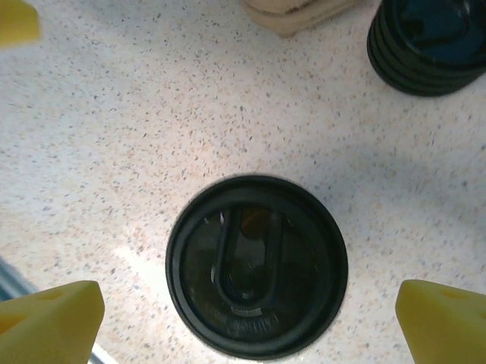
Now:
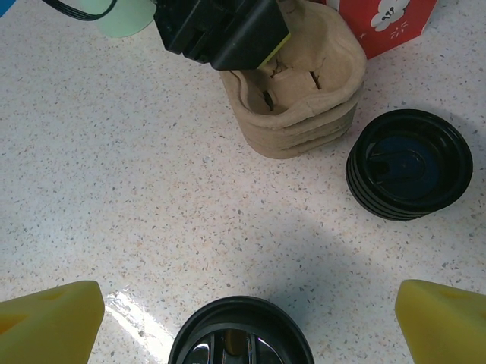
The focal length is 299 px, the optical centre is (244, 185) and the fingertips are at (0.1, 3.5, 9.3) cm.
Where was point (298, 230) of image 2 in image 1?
[311, 122]
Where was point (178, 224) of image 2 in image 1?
[172, 129]
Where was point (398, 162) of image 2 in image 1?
[435, 19]
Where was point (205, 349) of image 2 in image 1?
[218, 221]
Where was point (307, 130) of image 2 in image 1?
out of view
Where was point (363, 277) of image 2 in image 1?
[387, 169]
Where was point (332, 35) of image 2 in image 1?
out of view
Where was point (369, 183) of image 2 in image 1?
[403, 45]
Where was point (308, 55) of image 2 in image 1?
out of view
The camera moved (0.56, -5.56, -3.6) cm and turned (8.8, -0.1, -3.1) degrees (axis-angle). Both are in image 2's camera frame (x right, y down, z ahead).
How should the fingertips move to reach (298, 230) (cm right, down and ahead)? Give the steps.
Same point in image 1: (311, 122)
Lens distortion: small
Without the rotation = (311, 122) rotated by (-8.8, 0.1, 3.1) degrees = (312, 172)
Disparity in y = 172 - 230 = -58 px
Pixels from centre = 172 - 185 = -13 px
Depth = (focal length * move down - pixels from centre * move ahead) / disparity = (299 * (-5.56) - (-13) * (-3.6)) / (-58) = (-1662.44 - 46.8) / (-58) = -1709.24 / (-58) = 29.5 cm
Right of the camera = (x - centre x) * depth / focal length = (298 - 244) * 29.5 / 299 = 5.3 cm
Down from the camera = (y - centre y) * depth / focal length = (230 - 185) * 29.5 / 299 = 4.4 cm
From the fingertips = (right, down, depth) - fingertips = (5.3, 4.4, 29.5) - (0.1, 3.5, 9.3) = (5.2, 0.9, 20.2) cm
Between the fingers? no
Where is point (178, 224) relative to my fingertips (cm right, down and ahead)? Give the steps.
Same point in image 1: (172, 129)
Lens distortion: small
Without the rotation = (172, 129) rotated by (-8.8, 0.1, 3.1) degrees = (176, 172)
Disparity in y = 172 - 224 = -52 px
Pixels from centre = 172 - 185 = -13 px
Depth = (focal length * move down - pixels from centre * move ahead) / disparity = (299 * (-5.56) - (-13) * (-3.6)) / (-52) = (-1662.44 - 46.8) / (-52) = -1709.24 / (-52) = 32.9 cm
Right of the camera = (x - centre x) * depth / focal length = (178 - 244) * 32.9 / 299 = -7.3 cm
Down from the camera = (y - centre y) * depth / focal length = (224 - 185) * 32.9 / 299 = 4.3 cm
From the fingertips = (right, down, depth) - fingertips = (-7.3, 4.3, 32.9) - (0.1, 3.5, 9.3) = (-7.4, 0.8, 23.6) cm
Between the fingers? no
